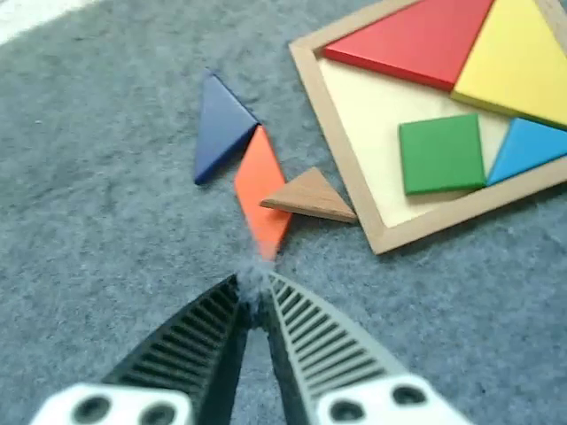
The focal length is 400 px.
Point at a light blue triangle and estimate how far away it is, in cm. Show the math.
Position in the image: (532, 146)
Opposite edges: (512, 121), (531, 168)
Size in pixels = sqrt((531 - 512)**2 + (168 - 121)**2) = 51 px
Physical size ~ 2.2 cm
Depth = focal length * physical size / size in pixels = 400 * 2.2 / 51 = 17.3 cm
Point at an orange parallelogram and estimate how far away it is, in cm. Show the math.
Position in the image: (263, 186)
Opposite edges: (240, 202), (283, 186)
Size in pixels = sqrt((283 - 240)**2 + (202 - 186)**2) = 46 px
Physical size ~ 2.3 cm
Depth = focal length * physical size / size in pixels = 400 * 2.3 / 46 = 20.0 cm
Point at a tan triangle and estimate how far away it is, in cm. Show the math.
Position in the image: (310, 197)
Opposite edges: (307, 215), (316, 168)
Size in pixels = sqrt((316 - 307)**2 + (215 - 168)**2) = 48 px
Physical size ~ 2.4 cm
Depth = focal length * physical size / size in pixels = 400 * 2.4 / 48 = 20.0 cm
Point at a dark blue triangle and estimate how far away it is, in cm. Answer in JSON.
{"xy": [222, 124], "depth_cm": 20.9}
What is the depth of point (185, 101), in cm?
22.5
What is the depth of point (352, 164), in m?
0.192
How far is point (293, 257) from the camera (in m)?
0.200
